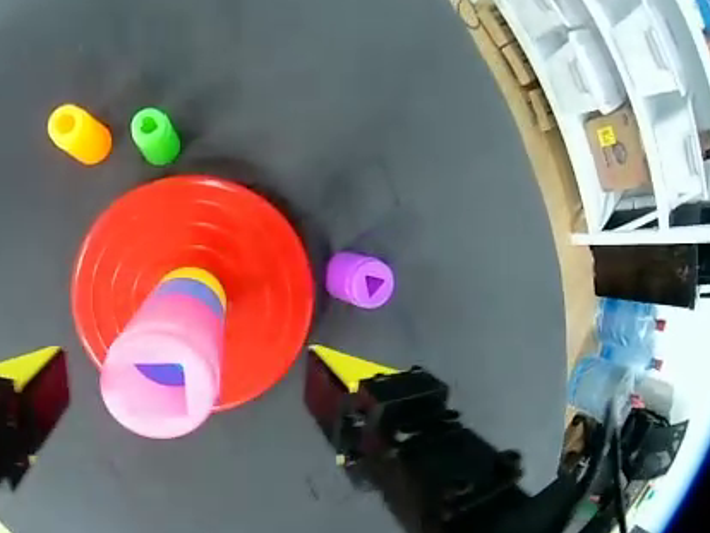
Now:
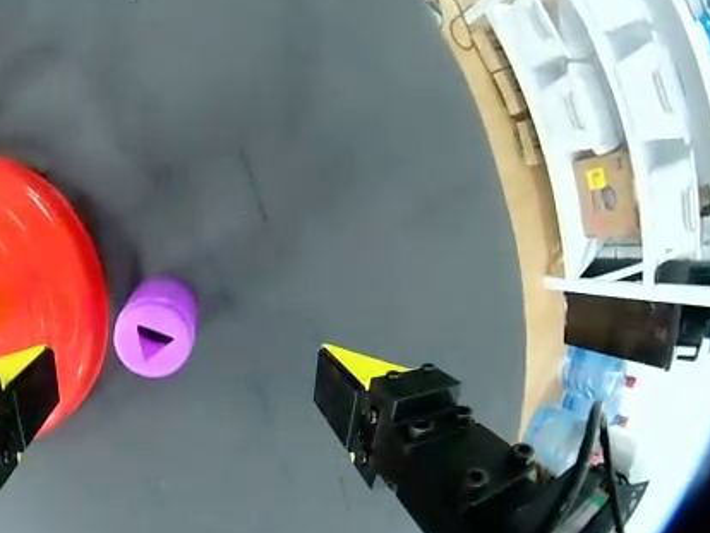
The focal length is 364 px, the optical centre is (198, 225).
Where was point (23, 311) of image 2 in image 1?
[260, 294]
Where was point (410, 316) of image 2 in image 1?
[488, 260]
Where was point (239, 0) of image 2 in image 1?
[357, 47]
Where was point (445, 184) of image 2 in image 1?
[497, 168]
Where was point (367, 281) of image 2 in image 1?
[461, 239]
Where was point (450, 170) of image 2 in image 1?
[499, 158]
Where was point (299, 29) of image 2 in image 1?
[399, 68]
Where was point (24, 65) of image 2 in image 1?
[209, 100]
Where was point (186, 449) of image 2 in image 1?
hidden
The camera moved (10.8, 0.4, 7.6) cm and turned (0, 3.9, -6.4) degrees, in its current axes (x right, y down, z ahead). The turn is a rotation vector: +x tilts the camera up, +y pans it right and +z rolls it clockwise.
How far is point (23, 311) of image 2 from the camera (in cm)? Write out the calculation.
In image 1: (260, 294)
Lens distortion: too large to triangulate
Depth by eye ≈ 16.1 cm
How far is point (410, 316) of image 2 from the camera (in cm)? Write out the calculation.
In image 1: (488, 260)
Lens distortion: too large to triangulate
Depth by eye ≈ 18.9 cm
